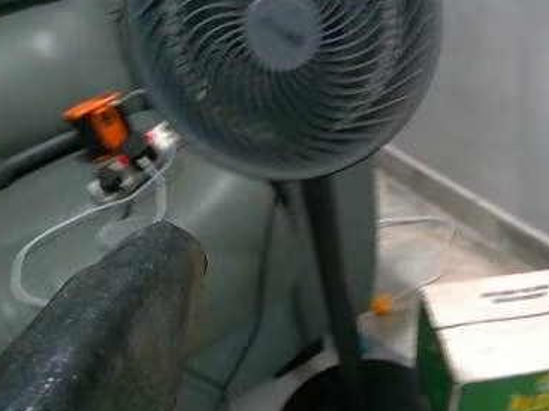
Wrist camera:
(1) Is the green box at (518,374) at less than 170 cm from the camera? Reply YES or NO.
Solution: YES
